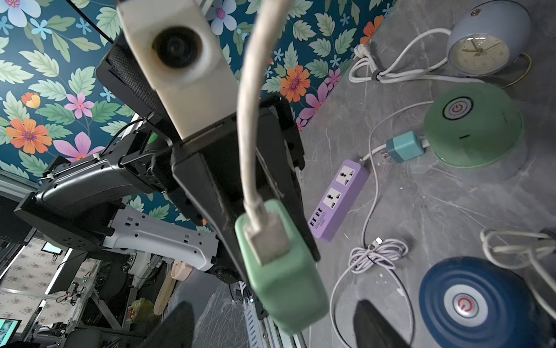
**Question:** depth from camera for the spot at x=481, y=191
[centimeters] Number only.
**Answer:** 33.4

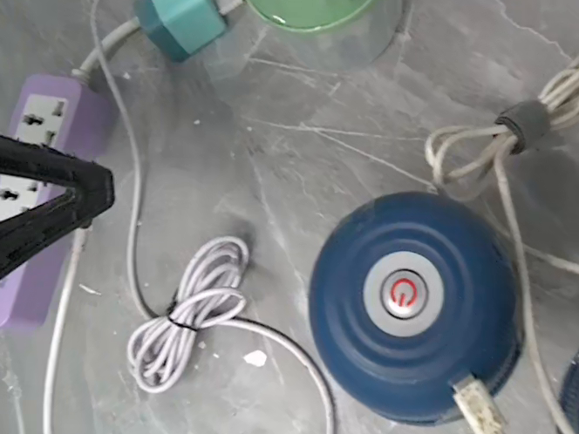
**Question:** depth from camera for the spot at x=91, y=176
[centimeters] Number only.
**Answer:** 24.3

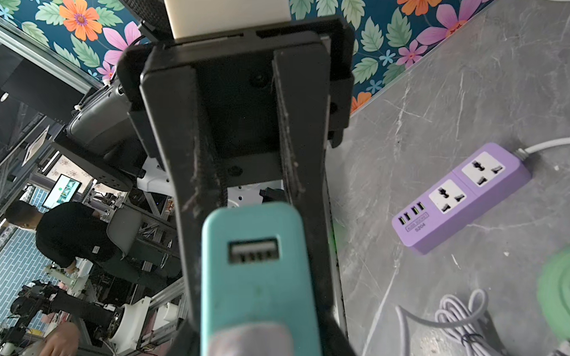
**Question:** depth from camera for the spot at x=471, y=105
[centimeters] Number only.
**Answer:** 46.5

